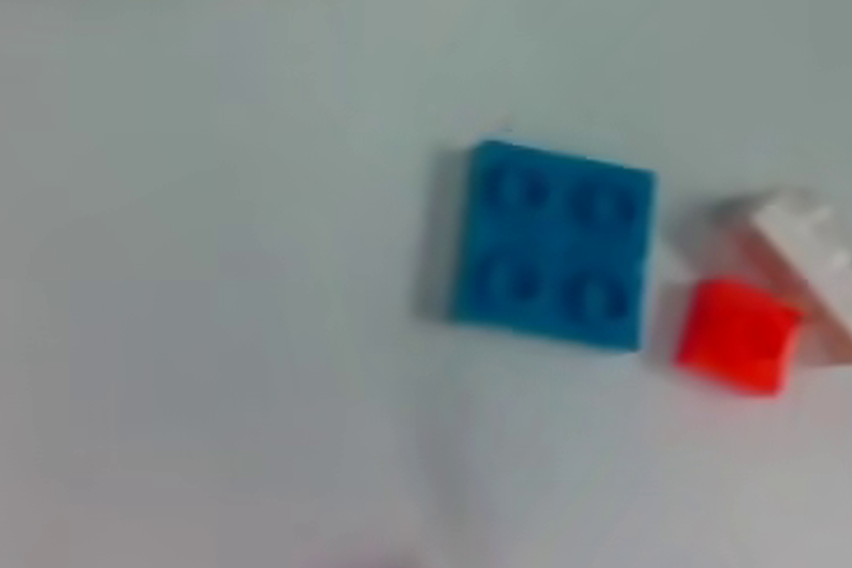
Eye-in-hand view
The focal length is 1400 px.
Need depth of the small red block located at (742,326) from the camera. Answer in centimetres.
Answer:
The depth is 23.9 centimetres.
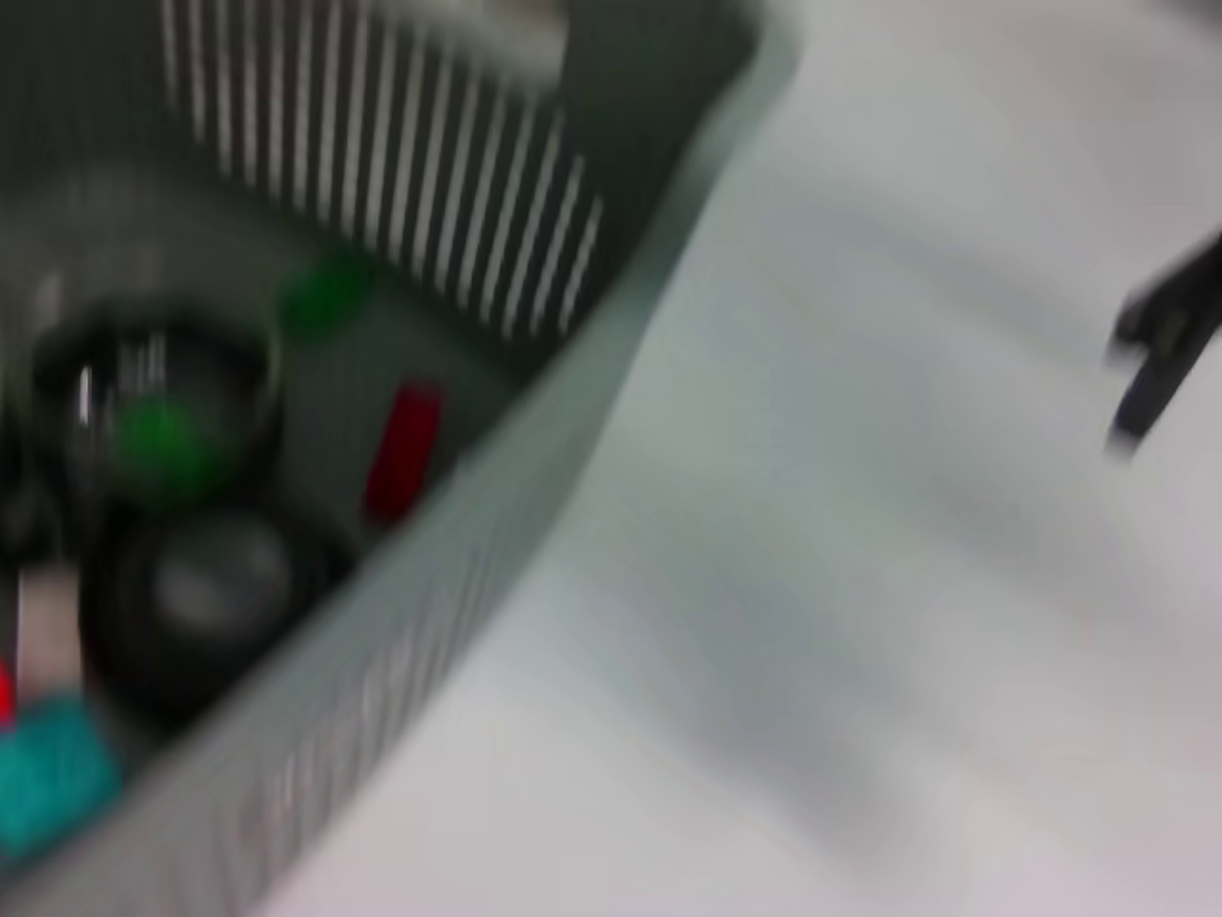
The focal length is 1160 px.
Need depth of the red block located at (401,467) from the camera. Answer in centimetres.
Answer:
The depth is 36.5 centimetres.
